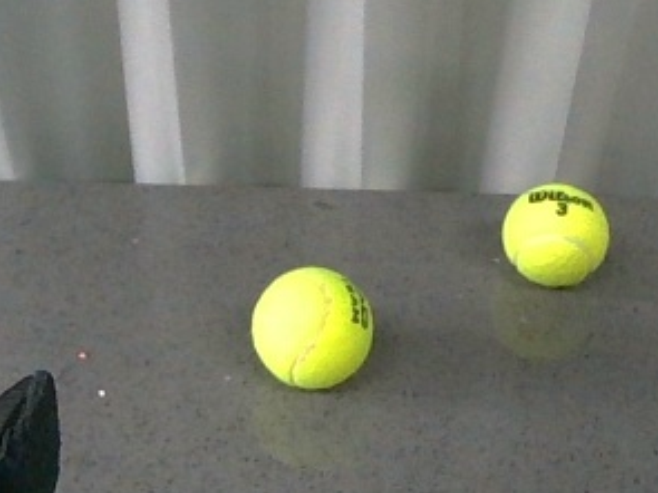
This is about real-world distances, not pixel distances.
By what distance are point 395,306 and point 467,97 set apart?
7.87 inches

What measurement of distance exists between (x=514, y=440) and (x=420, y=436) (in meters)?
0.051

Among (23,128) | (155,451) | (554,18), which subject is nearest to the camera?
(155,451)

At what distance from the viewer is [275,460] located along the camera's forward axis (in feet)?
1.520

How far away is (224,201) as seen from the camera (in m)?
0.689

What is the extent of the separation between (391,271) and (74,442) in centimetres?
24.8

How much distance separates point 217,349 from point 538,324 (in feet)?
0.676

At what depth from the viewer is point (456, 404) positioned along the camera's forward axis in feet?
1.662

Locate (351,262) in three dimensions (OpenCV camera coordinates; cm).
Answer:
(1.6, 1.1, 62.5)

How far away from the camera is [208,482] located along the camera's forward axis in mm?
448

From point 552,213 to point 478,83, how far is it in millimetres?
139

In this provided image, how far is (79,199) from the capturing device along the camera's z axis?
0.676 meters

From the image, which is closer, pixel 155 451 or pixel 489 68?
pixel 155 451

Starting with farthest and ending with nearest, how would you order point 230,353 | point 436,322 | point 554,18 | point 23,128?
point 23,128
point 554,18
point 436,322
point 230,353

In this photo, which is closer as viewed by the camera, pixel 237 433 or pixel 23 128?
pixel 237 433

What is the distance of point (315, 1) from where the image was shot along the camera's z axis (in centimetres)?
63.2

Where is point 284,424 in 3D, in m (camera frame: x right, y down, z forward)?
(-0.024, 0.097, 0.486)

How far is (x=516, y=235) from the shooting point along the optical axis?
0.607 m

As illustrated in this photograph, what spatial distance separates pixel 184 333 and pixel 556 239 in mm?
248

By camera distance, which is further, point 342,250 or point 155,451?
point 342,250

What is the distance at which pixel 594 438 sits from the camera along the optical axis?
49.0cm

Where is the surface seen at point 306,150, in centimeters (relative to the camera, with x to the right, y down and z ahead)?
(-1.8, -7.7, 71.1)

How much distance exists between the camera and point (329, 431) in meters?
0.483
